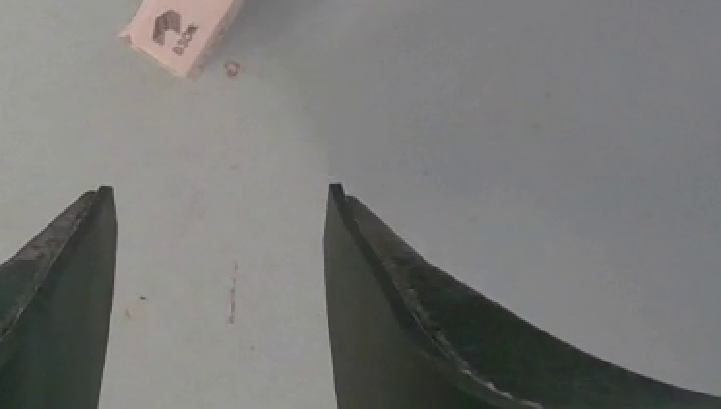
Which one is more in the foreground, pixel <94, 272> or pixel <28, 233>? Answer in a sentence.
That would be pixel <94, 272>.
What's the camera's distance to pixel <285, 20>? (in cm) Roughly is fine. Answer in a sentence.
It's roughly 21 centimeters from the lens.
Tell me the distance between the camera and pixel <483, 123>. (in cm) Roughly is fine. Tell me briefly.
Estimated at 22 centimeters.
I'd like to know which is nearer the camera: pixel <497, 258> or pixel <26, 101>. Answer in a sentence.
Pixel <26, 101> is in front.
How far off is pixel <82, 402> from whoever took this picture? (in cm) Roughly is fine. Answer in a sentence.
I'd say 11 centimeters.
